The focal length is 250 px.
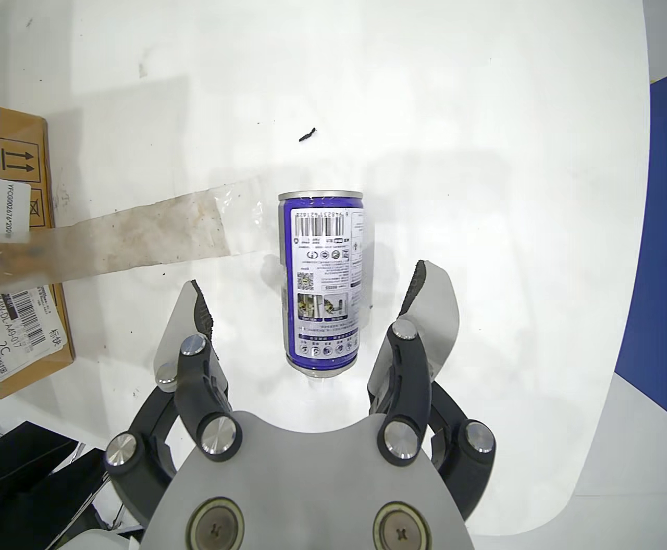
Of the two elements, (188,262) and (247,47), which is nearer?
(247,47)

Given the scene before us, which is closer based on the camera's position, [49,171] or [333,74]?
[333,74]

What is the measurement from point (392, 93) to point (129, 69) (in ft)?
0.60

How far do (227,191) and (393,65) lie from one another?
0.12m

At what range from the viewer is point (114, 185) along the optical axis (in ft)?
0.62

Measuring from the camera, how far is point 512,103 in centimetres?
11.8

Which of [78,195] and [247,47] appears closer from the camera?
[247,47]

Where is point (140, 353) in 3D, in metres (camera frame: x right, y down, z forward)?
(-0.153, 0.073, 0.217)

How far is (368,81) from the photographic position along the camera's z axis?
13.3cm

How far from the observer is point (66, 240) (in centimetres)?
21.3

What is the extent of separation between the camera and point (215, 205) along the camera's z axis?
0.563 ft

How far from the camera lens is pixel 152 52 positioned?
6.37 inches

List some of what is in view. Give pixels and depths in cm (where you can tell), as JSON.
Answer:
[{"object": "purple can", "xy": [322, 280]}, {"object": "white table", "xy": [469, 155], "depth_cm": 12.8}]

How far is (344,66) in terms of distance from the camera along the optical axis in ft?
0.44

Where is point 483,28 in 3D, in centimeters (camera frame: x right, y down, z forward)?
(8.5, -12.2, 11.4)

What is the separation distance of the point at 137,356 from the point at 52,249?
0.12 m

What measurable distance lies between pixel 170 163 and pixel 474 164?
0.19 meters

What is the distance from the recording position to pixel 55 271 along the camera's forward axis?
22.3 centimetres
